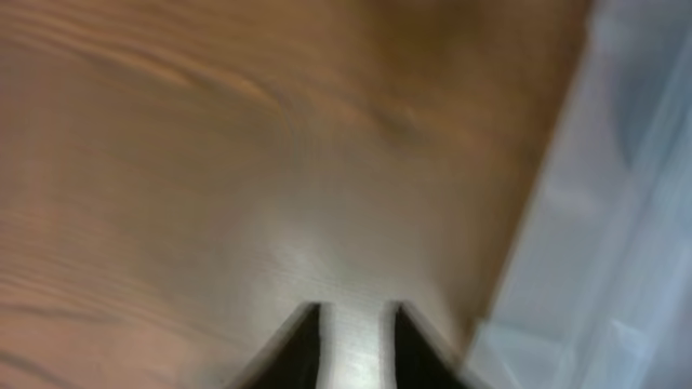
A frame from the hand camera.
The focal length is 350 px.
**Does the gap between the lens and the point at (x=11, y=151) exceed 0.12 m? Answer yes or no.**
yes

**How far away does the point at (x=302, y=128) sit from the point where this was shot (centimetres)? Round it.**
Around 24 cm.

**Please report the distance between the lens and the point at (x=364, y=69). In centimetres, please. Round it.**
Roughly 23 cm.

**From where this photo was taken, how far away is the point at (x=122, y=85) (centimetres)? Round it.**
The camera is 24 cm from the point at (x=122, y=85).

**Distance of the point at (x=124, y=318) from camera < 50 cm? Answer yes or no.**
yes

